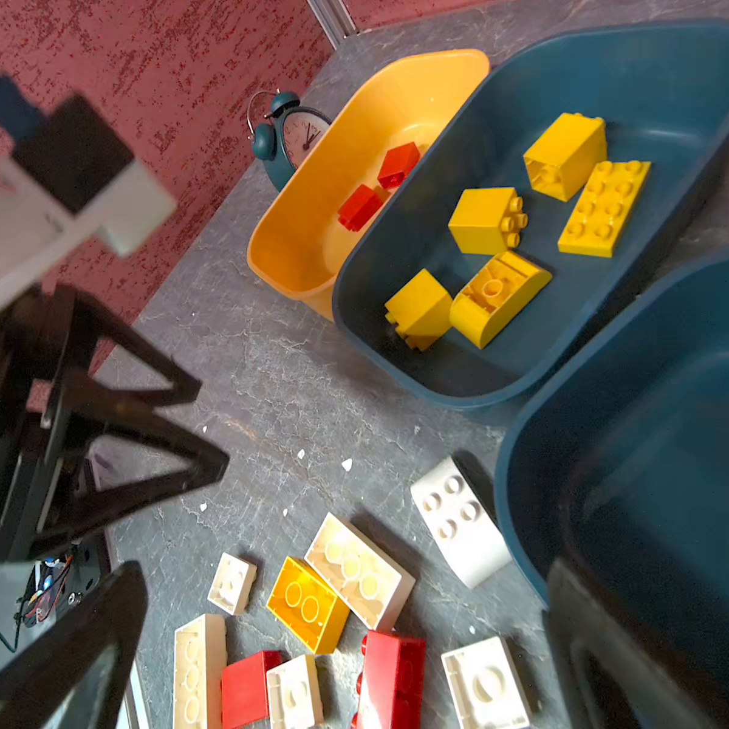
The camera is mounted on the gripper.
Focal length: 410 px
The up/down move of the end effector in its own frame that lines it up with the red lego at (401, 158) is 7 centimeters up.
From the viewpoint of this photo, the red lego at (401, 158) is 41 centimeters away.
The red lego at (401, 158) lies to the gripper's right.
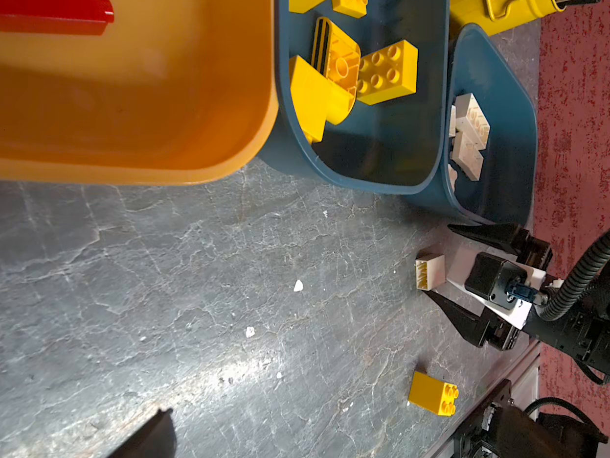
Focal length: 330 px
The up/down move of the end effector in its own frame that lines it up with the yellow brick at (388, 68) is 8 centimeters up.
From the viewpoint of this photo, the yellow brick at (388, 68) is 26 centimeters away.
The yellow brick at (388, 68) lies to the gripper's right.
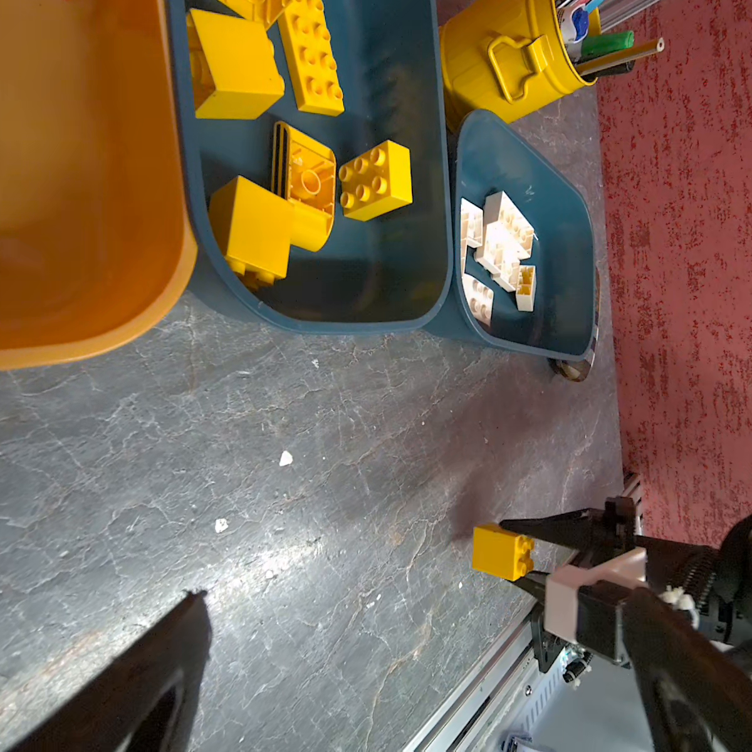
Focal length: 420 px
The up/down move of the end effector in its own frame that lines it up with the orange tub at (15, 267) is 5 centimeters up.
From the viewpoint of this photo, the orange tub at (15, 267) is 17 centimeters away.
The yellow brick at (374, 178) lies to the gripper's left.
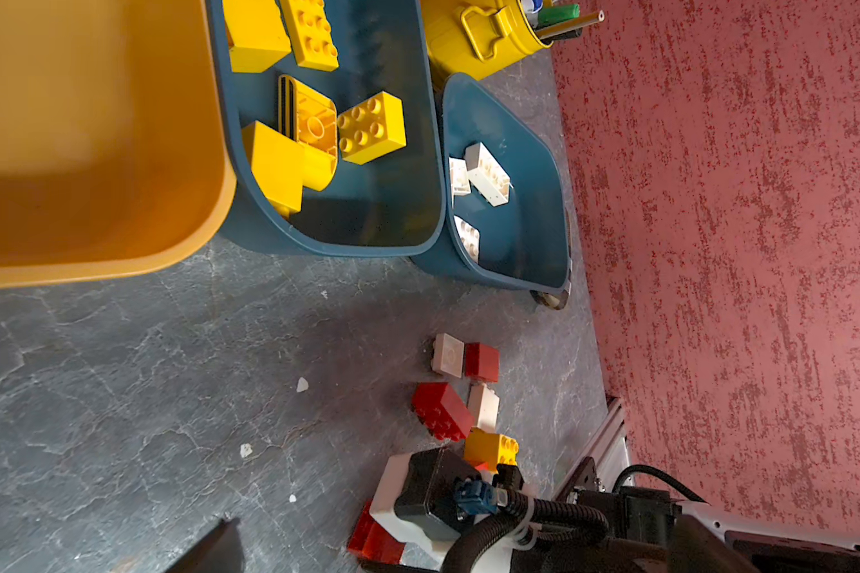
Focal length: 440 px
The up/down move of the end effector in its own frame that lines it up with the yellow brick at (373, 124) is 5 centimeters up.
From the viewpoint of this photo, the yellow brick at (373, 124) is 30 centimeters away.
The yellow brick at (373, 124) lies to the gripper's left.
